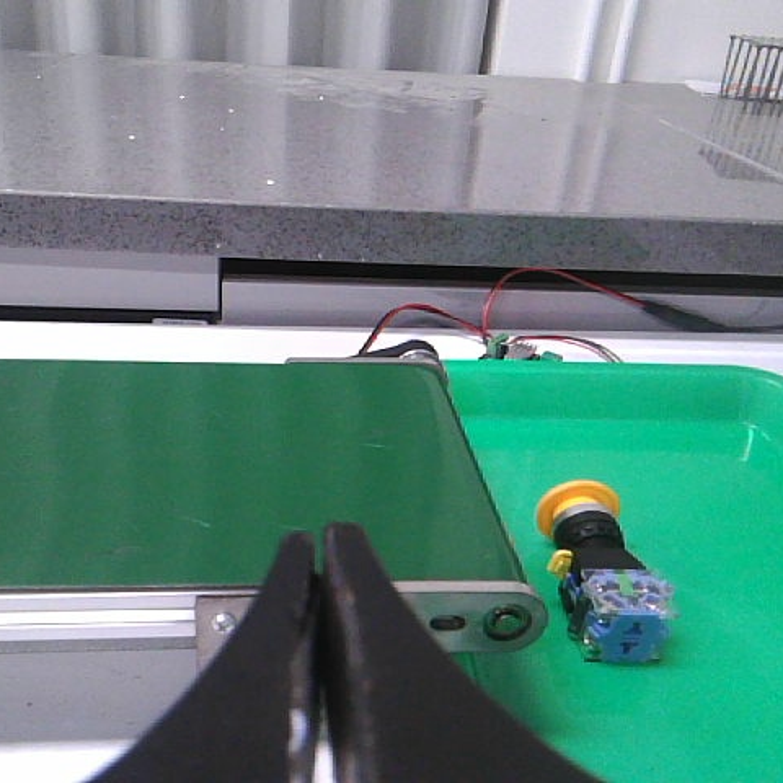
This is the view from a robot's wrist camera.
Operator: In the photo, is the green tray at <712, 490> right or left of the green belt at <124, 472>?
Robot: Right.
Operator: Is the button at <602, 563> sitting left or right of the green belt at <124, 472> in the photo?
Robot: Right.
